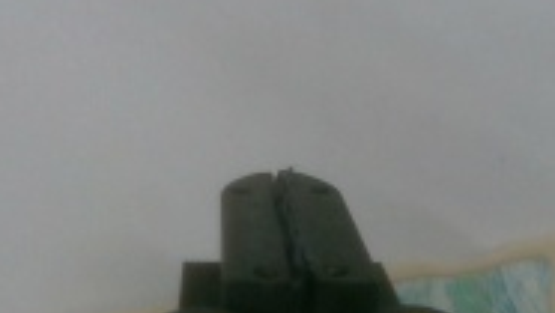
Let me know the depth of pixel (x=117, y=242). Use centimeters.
About 14.5 centimeters

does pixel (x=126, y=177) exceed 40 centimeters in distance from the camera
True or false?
False

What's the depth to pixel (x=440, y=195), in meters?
About 0.159 meters

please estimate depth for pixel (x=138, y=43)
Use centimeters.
About 16.8 centimeters

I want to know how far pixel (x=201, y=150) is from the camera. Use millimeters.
About 157 millimeters

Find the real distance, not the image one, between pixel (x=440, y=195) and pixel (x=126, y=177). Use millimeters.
About 75 millimeters

